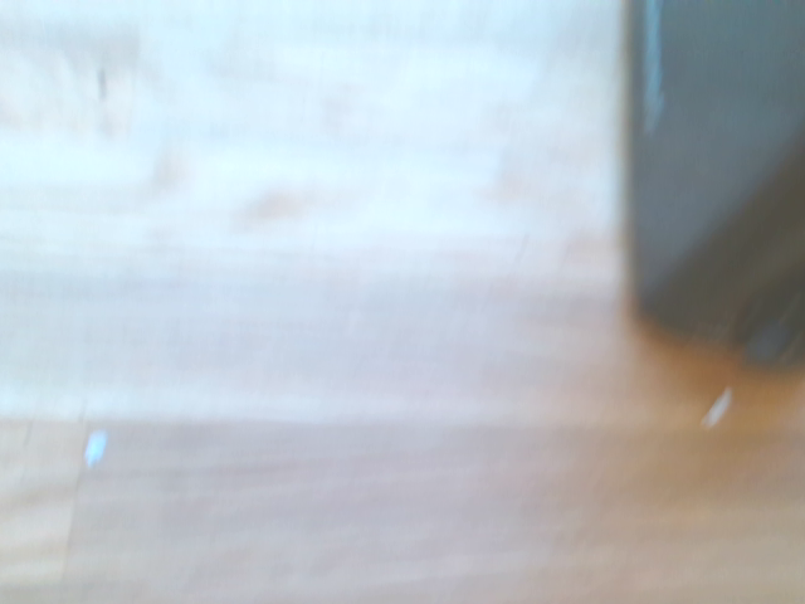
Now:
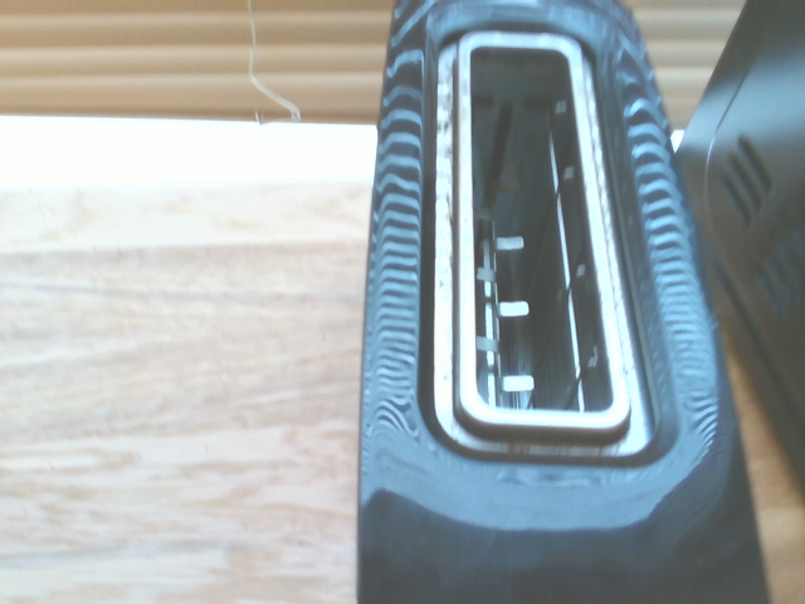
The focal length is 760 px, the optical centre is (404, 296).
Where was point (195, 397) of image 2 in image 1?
[451, 30]
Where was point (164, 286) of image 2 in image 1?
out of view
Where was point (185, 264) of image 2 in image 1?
out of view
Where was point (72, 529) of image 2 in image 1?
[351, 128]
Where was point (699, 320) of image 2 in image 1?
out of view
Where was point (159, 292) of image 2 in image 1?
out of view
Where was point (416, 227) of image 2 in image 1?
out of view
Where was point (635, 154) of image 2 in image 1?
out of view
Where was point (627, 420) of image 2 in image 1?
out of view
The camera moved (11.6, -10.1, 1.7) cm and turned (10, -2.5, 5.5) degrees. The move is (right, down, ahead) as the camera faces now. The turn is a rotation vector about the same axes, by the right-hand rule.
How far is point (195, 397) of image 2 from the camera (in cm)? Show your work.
Match in image 1: (451, 30)
Lens distortion: small
With the camera's turn undone = (451, 30) rotated by (-10, 2.5, -5.5) degrees = (463, 166)
Shift in x = 463 - 195 = 268 px
Pixels from centre = 463 - 404 = 59 px
Depth = (focal length × move right - pixels from centre × move ahead) / shift = (760 × 11.6 - 59 × 1.7) / 268 = (8816 - 100.3) / 268 = 8715.7 / 268 = 32.5 cm
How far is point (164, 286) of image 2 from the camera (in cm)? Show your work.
Match in image 1: out of view, so can't triangulate
Estimated depth ≈ 35.8 cm
